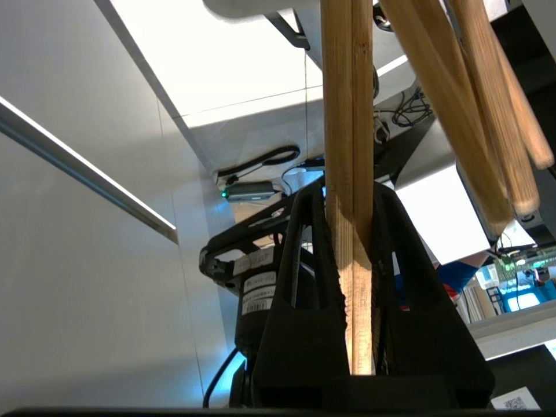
What's the distance from my viewpoint to pixel (457, 202)? No need to be exact. 29 cm.
Depth of pixel (447, 198) from the viewer? No need to be exact. 29 cm.
How far does the camera sit from pixel (554, 133)? No need to be exact. 22 cm.
Need depth of pixel (467, 234) from the camera. No need to be exact. 32 cm.
In this picture, how far from the camera is pixel (220, 263)? No need to be exact. 39 cm.
How far away from the viewer does pixel (446, 206) sit? No need to be exact. 29 cm.
Check whether the distance from the camera to pixel (419, 168) is below 40 cm. Return a boolean. True
Roughly how far is pixel (220, 263) from pixel (446, 206) in the actual scene? No need to be exact. 23 cm.
